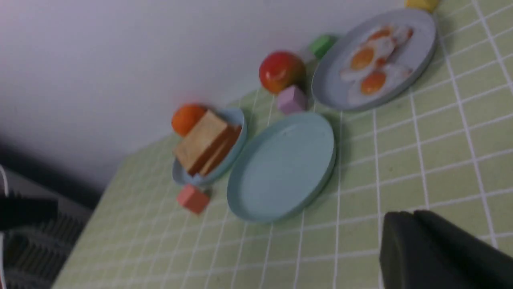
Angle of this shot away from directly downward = 58°
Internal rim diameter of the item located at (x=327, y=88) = 17.0 centimeters
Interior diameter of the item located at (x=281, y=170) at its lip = 17.6 centimeters
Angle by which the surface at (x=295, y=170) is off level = 2°
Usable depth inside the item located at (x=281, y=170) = 1.6 centimeters
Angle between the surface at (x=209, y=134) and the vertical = 89°
